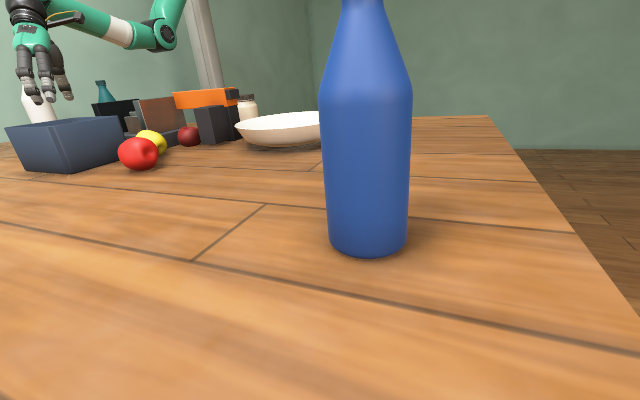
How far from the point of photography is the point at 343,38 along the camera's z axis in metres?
0.18

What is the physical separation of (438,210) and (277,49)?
3.02 meters

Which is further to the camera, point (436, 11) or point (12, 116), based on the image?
point (436, 11)

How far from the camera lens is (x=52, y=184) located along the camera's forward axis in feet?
1.62

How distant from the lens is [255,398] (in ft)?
0.44

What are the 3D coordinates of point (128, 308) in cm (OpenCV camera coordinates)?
(-12.9, 7.3, 19.5)

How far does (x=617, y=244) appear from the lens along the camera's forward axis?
1464mm

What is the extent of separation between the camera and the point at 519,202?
29.1 cm

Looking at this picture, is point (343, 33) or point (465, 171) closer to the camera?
point (343, 33)

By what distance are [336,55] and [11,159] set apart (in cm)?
97.8

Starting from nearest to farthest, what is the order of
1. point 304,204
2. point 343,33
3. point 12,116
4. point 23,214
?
1. point 343,33
2. point 304,204
3. point 23,214
4. point 12,116

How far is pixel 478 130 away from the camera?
2.000ft

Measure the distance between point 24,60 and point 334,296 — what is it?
2.829ft

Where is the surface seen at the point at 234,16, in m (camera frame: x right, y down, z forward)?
(-0.666, -1.429, 2.260)

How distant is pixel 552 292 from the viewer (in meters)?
0.18

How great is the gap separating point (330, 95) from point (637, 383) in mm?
204

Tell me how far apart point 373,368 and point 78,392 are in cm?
14.5

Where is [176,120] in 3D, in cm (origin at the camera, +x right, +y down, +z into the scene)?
(-37.0, -20.5, 74.9)

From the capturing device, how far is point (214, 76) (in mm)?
1459

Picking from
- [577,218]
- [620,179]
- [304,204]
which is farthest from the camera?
[620,179]

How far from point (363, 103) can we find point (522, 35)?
11.653 ft

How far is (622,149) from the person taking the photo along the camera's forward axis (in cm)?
282.2

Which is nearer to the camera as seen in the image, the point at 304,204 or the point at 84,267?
the point at 84,267
